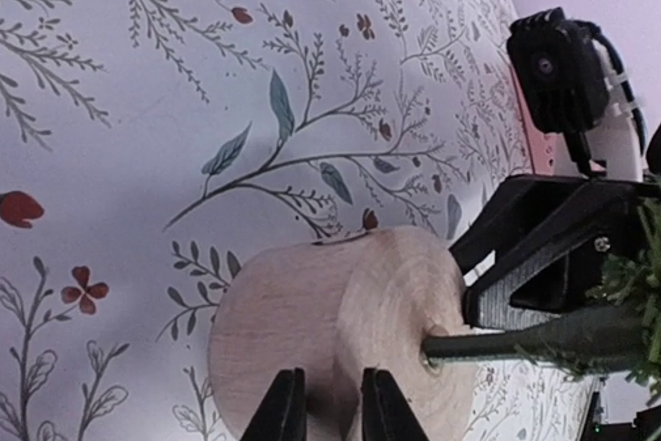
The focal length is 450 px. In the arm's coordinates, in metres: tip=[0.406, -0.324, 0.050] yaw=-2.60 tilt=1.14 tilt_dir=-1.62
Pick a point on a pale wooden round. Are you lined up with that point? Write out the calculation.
Pale wooden round: at (344, 308)
Where the gripper would land if lowered vertically: (261, 379)
Offset right in the image ≈ 0.002 m
Offset up in the image ≈ 0.019 m
Image right, in the arm's axes = (cos(yaw), sin(yaw)) = (cos(-2.60), sin(-2.60)) = (-0.857, -0.516)
Image up, in the arm's axes = (-sin(yaw), cos(yaw)) = (0.516, -0.857)
Move = offset right * image right + offset up * image up = 0.002 * (-0.857, -0.516) + 0.019 * (0.516, -0.857) = (0.008, -0.017) m
Goal = tip + move = (0.406, -0.324) + (0.008, -0.017) = (0.414, -0.341) m
Length of the move = sqrt(0.008^2 + (-0.017)^2) = 0.019 m
Lined up (within 0.02 m)? 0.019 < 0.02, so yes
